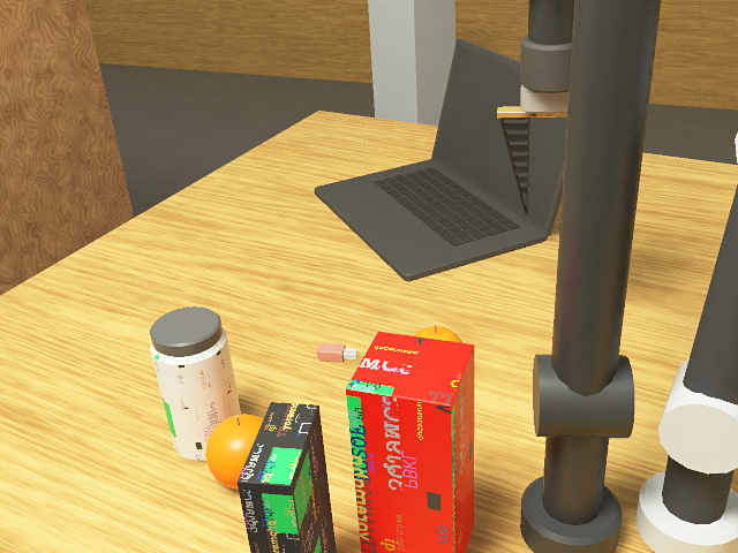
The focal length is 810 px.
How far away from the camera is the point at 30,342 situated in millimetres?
1006

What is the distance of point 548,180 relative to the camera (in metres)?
1.135

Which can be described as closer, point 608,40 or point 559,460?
point 608,40

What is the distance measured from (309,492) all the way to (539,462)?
11.15 inches

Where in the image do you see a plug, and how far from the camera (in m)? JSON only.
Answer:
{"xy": [336, 353], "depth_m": 0.923}

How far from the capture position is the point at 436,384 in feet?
1.888

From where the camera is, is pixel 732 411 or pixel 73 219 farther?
pixel 73 219

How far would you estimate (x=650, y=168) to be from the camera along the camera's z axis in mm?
1346

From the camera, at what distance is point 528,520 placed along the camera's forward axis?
670mm

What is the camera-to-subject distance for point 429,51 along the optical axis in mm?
2820

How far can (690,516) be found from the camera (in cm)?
65.0

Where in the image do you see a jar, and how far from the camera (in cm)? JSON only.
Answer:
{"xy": [194, 376], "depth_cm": 74.4}

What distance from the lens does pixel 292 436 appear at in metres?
0.569

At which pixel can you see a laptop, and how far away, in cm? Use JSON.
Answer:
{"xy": [460, 180], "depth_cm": 132.4}

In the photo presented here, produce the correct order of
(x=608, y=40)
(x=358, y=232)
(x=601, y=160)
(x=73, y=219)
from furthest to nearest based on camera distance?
(x=73, y=219) → (x=358, y=232) → (x=601, y=160) → (x=608, y=40)

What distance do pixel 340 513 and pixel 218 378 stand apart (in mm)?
168

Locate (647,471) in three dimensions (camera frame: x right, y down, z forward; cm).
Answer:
(25.9, 18.2, 75.3)

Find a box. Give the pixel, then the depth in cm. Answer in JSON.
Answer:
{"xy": [413, 444], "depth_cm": 58.4}

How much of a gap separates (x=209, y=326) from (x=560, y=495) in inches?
13.56

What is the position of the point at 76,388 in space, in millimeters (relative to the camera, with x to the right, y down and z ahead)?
(-332, 128, 918)

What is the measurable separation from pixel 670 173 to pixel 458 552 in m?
0.887
